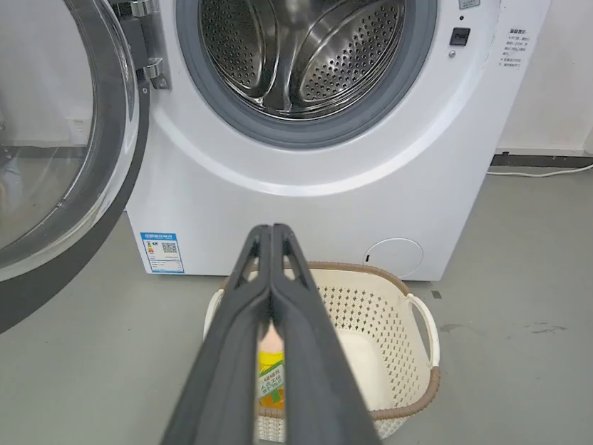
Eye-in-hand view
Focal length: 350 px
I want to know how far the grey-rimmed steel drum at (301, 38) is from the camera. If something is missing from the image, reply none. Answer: 784 millimetres from the camera.
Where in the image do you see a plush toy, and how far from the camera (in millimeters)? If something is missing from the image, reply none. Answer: none
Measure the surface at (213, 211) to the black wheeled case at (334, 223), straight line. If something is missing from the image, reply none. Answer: none
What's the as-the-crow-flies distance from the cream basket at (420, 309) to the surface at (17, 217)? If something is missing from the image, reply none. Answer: That's roughly 495 millimetres.
